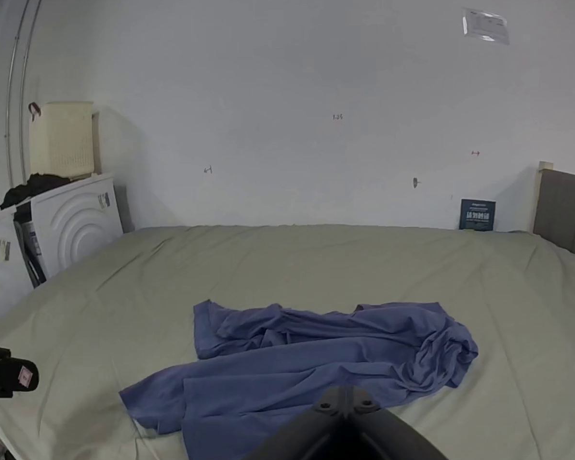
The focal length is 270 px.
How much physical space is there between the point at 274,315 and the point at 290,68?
1.095 metres

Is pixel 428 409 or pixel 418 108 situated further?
pixel 418 108

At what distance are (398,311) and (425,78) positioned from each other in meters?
1.054

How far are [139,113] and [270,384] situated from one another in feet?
5.302

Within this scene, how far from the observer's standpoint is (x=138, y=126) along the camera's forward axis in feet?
4.627

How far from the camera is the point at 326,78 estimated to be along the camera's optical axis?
108.9cm

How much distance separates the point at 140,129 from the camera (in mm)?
1411

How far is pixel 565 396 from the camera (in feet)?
0.650

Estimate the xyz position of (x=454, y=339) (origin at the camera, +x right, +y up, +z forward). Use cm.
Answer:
(24.2, -15.7, 32.6)

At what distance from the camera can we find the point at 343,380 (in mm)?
326

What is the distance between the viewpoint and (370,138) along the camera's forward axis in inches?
43.52

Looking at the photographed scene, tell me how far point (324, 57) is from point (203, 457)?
1.334 meters

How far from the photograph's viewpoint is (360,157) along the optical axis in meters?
1.140

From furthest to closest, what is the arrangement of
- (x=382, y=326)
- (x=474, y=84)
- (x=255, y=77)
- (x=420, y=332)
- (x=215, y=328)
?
(x=255, y=77), (x=474, y=84), (x=215, y=328), (x=382, y=326), (x=420, y=332)

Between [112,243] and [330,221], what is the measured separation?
1.062 metres

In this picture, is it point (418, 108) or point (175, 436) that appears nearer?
point (175, 436)

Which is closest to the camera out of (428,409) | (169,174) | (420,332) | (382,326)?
(428,409)

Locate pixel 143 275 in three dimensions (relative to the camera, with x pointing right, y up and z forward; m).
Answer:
(-0.454, -0.124, 0.788)

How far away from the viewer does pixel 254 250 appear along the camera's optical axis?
90.8 centimetres

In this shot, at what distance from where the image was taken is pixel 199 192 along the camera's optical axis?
1.405m

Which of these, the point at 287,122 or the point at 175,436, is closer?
the point at 175,436

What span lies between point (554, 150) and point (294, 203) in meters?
1.298

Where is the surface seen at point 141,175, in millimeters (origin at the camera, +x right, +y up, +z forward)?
(-865, 339, 1487)
